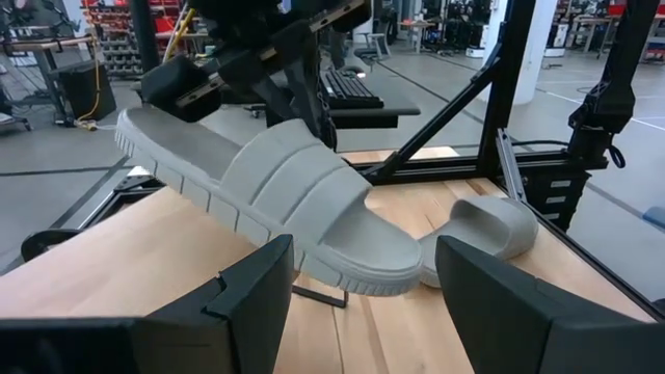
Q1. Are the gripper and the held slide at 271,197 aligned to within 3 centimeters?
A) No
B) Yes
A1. A) No

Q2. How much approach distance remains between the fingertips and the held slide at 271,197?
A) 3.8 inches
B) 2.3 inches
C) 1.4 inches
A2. A) 3.8 inches

